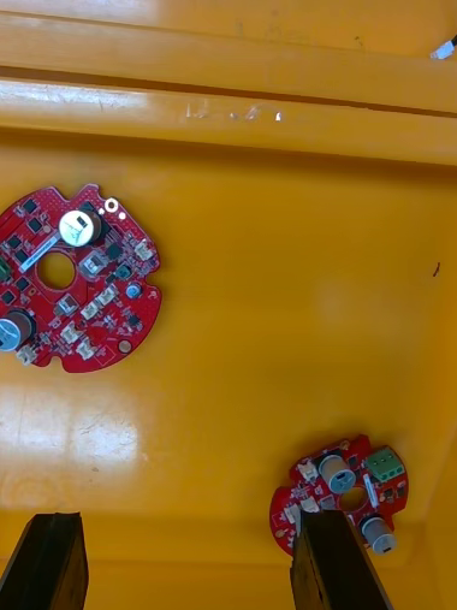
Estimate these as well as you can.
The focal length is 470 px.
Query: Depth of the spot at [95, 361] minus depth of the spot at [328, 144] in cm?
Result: 7.4 cm.
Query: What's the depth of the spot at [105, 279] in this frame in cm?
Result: 22.4 cm.
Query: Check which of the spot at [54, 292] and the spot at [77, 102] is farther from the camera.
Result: The spot at [54, 292].
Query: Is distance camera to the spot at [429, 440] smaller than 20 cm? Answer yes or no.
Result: No.
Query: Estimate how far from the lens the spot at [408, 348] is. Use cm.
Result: 26.8 cm.
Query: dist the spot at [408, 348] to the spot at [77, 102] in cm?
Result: 21.0 cm.
